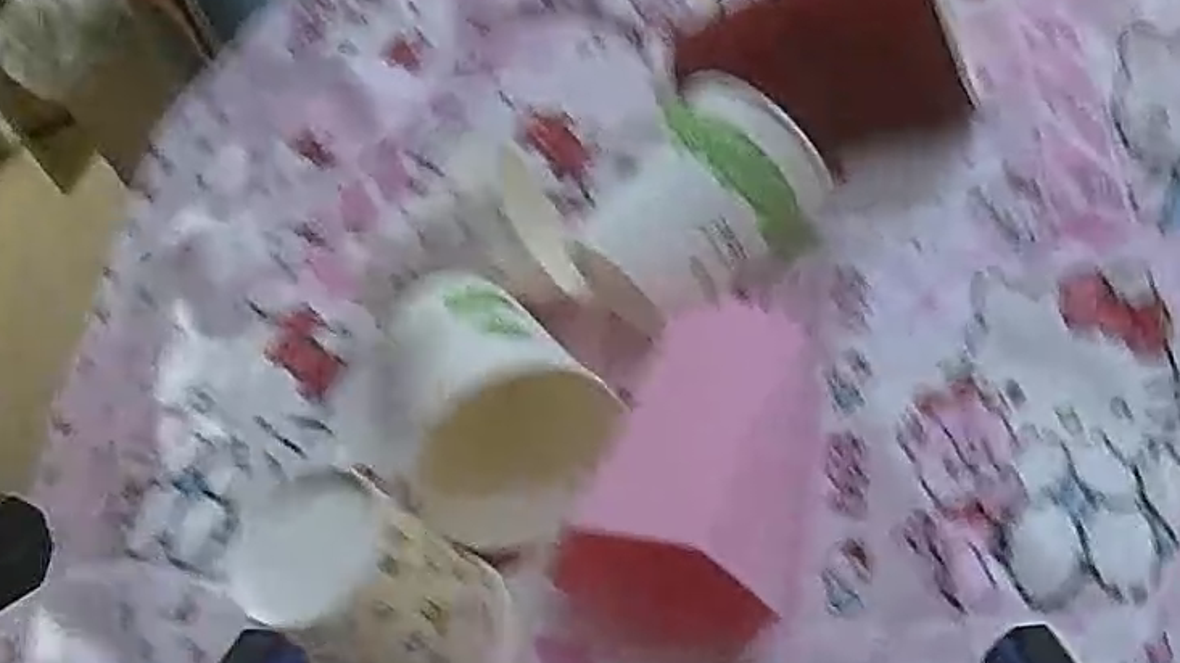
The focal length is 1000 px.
<question>To crop this photo so the white cup at (x=725, y=195) is cut out but the pale yellow cartoon-print paper cup at (x=403, y=625) stays in, which side should be trimmed: left or right?</question>
<answer>right</answer>
<question>Once the image is turned upside down by a half-turn rotation, is the pale yellow cartoon-print paper cup at (x=403, y=625) on the right or left of the white cup at (x=725, y=195)?</question>
<answer>right</answer>
